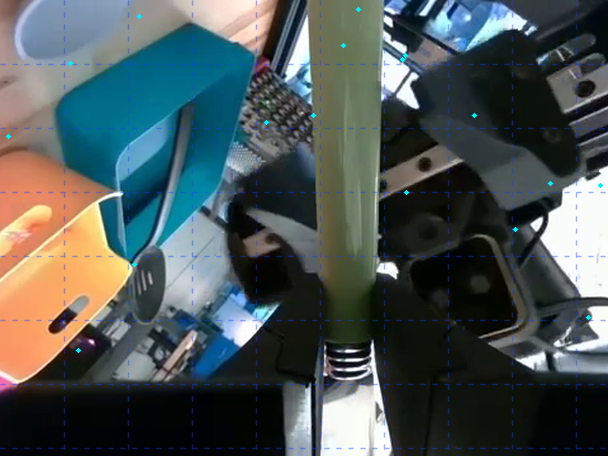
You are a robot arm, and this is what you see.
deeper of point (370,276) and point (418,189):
point (418,189)
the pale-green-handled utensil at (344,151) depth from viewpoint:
8.2 cm
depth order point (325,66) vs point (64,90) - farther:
point (64,90)
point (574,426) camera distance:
3.6 cm
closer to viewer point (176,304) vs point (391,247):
point (391,247)
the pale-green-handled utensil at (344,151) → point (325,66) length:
1.6 cm
